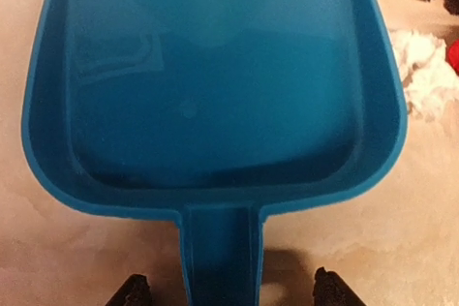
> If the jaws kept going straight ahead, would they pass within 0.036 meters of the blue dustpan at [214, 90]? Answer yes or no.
No.
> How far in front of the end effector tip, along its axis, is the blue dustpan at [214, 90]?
0.044 meters.
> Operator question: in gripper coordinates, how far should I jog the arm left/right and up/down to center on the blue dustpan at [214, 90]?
0.006 meters left, then 0.046 meters up.
